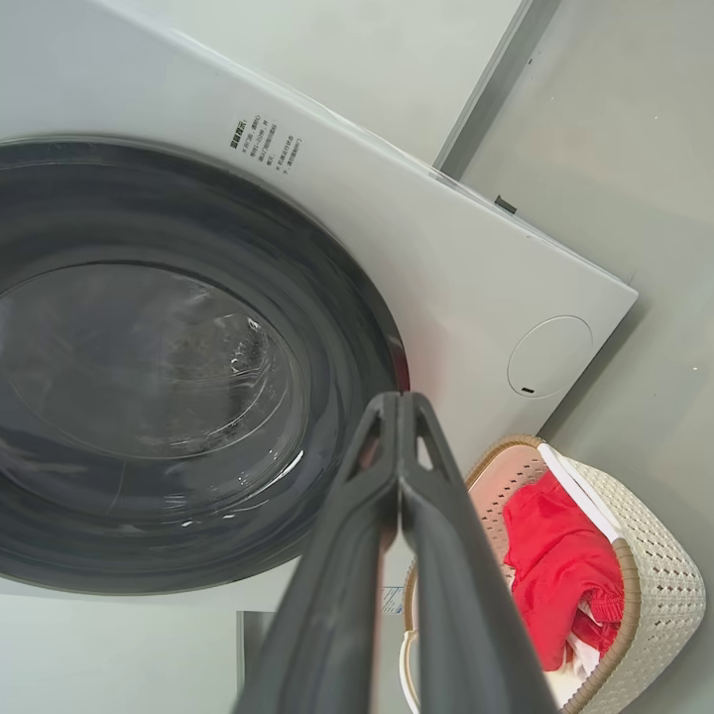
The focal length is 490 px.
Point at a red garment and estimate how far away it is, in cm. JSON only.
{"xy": [562, 558], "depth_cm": 44.3}
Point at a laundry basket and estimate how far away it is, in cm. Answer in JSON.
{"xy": [663, 586], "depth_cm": 39.9}
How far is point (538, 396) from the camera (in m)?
0.592
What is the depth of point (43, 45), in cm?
30.6
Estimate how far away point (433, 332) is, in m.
0.506
